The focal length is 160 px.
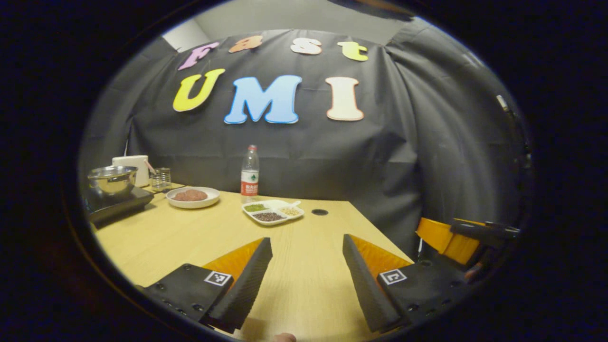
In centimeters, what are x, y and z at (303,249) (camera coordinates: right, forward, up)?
(0.1, 26.3, -17.0)

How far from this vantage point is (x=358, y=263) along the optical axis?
8.5cm

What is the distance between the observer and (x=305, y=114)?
1.992ft

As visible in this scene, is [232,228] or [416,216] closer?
[232,228]

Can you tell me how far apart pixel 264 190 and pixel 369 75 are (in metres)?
0.847

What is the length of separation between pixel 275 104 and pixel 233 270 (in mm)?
664

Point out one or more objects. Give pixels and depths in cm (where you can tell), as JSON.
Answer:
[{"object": "wood-grain worktop", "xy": [190, 232], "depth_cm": 24.2}, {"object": "pot", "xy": [112, 179]}, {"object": "flat dark cooktop", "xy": [118, 205]}]

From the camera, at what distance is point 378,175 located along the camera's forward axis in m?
0.618

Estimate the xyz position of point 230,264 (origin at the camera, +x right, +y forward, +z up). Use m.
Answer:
(-0.054, 0.084, -0.077)

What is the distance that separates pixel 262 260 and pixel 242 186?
0.465 meters

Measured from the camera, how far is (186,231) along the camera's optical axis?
0.243 meters

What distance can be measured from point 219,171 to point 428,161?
94.2cm

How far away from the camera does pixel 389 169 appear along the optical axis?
604 mm

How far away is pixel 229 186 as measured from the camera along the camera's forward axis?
0.637 meters

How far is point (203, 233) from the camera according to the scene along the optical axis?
25.7 centimetres

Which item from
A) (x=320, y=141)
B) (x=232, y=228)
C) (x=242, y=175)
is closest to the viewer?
(x=232, y=228)

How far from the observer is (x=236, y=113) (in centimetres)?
58.7
